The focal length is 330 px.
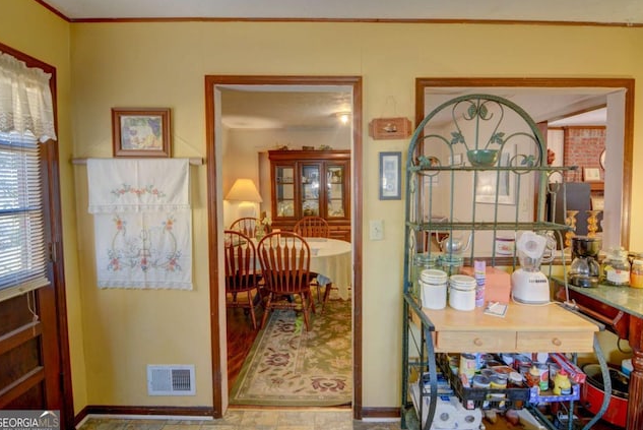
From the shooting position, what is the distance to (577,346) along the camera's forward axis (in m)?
1.41

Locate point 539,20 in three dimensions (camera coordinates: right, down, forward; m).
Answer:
(1.19, -1.06, 1.82)

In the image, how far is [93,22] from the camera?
1.83 meters

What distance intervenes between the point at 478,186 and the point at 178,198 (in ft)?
11.3

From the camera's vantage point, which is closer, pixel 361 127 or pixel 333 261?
pixel 361 127

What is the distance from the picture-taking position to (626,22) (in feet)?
6.03

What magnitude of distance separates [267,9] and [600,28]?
1.83 metres

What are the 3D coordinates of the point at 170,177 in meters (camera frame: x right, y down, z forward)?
(-0.83, -0.21, 1.83)

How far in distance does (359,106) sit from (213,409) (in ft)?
6.38

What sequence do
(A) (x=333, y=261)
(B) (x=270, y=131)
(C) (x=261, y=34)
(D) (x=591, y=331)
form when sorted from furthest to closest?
(B) (x=270, y=131), (A) (x=333, y=261), (C) (x=261, y=34), (D) (x=591, y=331)

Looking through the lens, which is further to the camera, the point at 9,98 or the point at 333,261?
the point at 333,261

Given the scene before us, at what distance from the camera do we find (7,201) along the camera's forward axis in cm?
149

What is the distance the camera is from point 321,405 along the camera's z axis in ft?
6.92

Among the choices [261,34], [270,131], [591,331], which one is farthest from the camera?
[270,131]

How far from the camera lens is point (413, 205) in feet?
6.20

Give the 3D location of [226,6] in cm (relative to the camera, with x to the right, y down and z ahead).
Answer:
(-49, -106, 169)

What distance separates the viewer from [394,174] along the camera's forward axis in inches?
73.5

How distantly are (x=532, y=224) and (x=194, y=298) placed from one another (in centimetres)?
191

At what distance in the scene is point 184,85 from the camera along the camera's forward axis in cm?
185

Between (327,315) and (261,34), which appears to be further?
(327,315)

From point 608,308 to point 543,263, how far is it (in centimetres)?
41

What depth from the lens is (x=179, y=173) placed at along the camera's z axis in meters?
1.83

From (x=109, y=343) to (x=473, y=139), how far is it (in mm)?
4044
